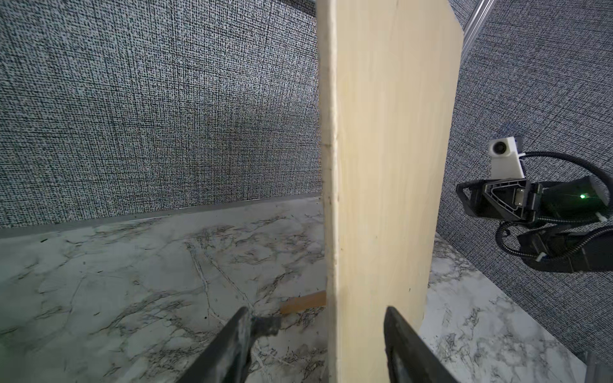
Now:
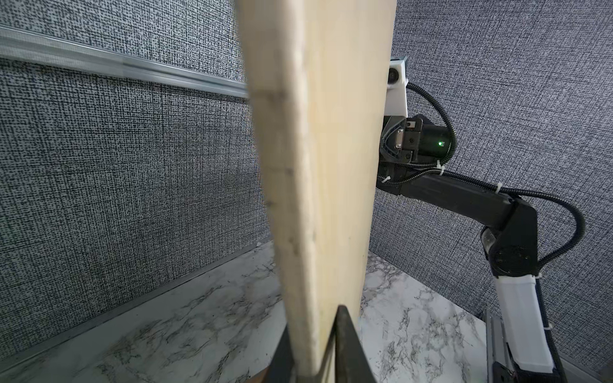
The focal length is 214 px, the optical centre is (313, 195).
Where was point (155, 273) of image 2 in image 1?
[234, 187]
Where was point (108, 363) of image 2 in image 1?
[192, 243]
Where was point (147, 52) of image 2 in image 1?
out of view
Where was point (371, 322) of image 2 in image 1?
[430, 305]
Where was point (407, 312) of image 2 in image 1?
[477, 312]
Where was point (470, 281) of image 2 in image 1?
[576, 311]
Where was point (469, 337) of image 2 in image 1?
[558, 371]
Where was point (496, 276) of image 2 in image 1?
moved
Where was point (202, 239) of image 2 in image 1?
[275, 171]
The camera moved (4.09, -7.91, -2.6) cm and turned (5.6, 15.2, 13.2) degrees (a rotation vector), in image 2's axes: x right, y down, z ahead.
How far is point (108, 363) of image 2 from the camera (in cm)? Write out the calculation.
Same point in image 1: (192, 243)
Lens distortion: small, but non-square pixels can throw off triangulation
Estimated depth ≈ 37.9 cm
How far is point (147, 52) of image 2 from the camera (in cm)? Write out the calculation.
Same point in image 1: out of view, so can't triangulate
Estimated depth ≈ 36.6 cm
